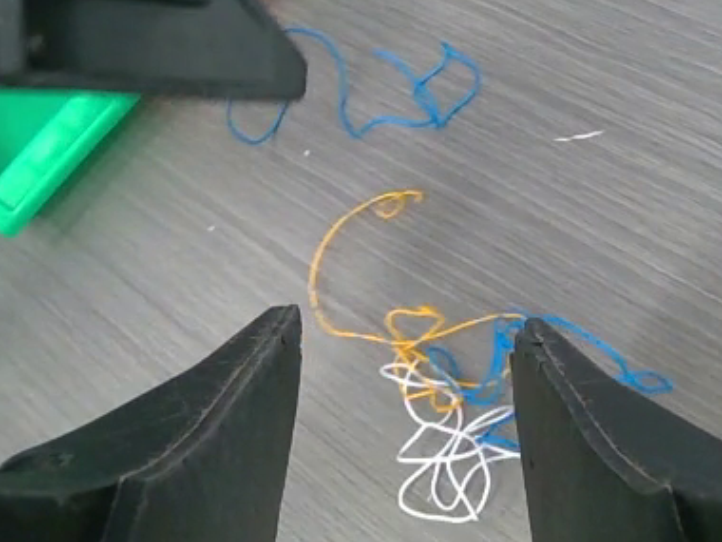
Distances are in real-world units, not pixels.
Measure the straight-line distance from pixel column 692, row 65 to pixel column 160, row 219.
=> 12.7 inches
does pixel column 314, row 364 exceed 9 inches in distance from the camera
=> yes
Work out how far pixel column 417, row 149 is from the camera's viewpoint.
=> 16.7 inches
How far is pixel column 126, row 476 from where the picture was taken?
=> 2.8 inches
what is distance between pixel column 126, row 476 and pixel column 285, row 130
=> 15.8 inches
What's the distance to pixel column 489, row 25 from the camera position?
=> 17.0 inches
In this picture, how far from the camera is pixel column 285, row 130?
=> 18.0 inches
